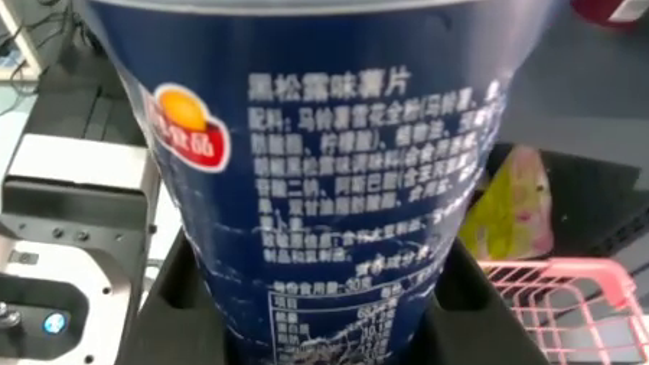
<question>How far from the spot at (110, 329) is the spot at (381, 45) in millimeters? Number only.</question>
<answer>407</answer>
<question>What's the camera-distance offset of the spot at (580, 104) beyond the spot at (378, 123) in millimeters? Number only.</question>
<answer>329</answer>
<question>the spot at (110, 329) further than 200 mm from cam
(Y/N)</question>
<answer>Y</answer>
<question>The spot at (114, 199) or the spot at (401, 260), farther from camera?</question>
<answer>spot at (114, 199)</answer>
